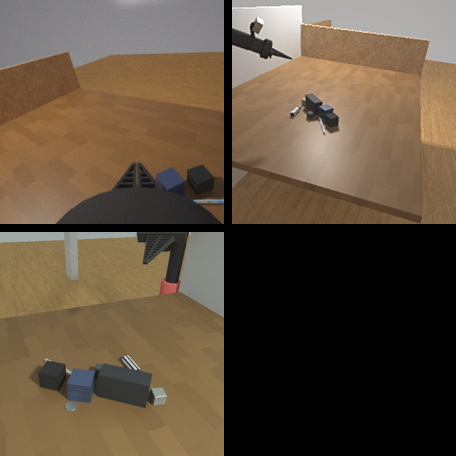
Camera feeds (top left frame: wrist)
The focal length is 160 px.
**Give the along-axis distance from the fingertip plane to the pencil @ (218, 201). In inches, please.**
Roughly 7.1 in ahead of the tips.

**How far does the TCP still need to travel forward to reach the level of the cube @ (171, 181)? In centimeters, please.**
Looks like 19.8 cm.

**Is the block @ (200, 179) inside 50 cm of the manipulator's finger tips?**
Yes.

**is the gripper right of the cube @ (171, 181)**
No.

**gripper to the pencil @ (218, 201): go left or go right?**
I'm going with right.

